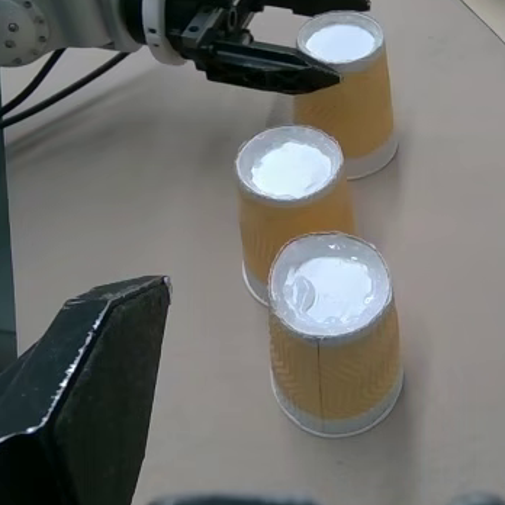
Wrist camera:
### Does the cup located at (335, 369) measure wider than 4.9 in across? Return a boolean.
false

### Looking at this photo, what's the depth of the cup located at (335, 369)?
about 9.4 in

